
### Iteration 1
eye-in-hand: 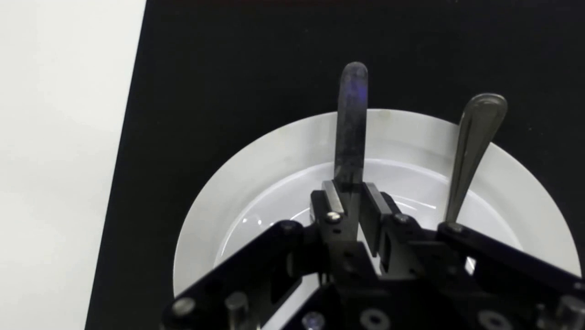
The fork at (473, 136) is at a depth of 160 mm.
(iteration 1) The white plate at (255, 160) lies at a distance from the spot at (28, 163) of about 178 mm.

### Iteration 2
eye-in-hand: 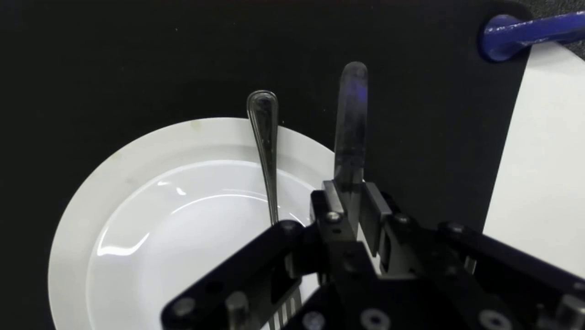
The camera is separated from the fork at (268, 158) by 200 mm.
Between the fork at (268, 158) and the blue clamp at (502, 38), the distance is 171 mm.

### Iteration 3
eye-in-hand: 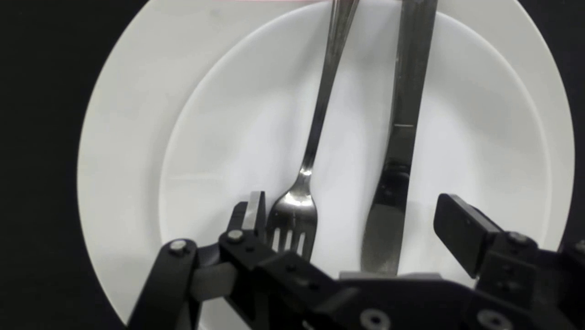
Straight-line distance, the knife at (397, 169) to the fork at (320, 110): 50 mm.
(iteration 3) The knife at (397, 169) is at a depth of 160 mm.
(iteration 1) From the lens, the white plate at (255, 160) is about 184 mm away.
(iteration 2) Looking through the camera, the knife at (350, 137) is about 164 mm away.
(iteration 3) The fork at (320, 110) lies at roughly 155 mm from the camera.
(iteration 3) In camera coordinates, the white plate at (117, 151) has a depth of 139 mm.
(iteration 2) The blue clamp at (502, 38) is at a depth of 204 mm.
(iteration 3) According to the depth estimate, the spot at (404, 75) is 151 mm from the camera.
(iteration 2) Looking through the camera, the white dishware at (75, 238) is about 209 mm away.
